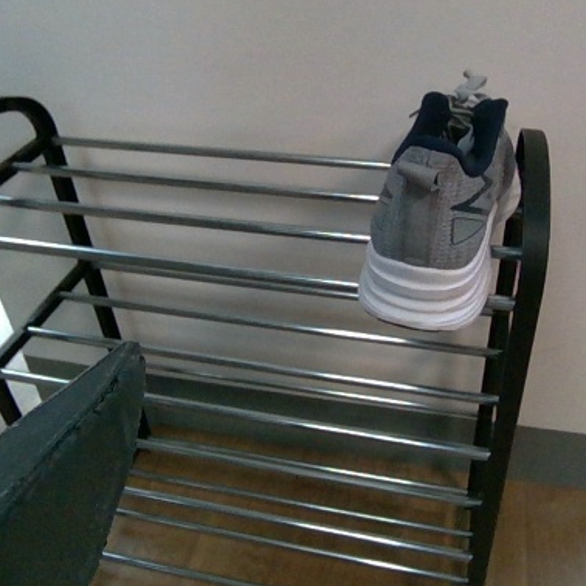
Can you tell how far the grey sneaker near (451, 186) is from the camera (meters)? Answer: about 0.335 m
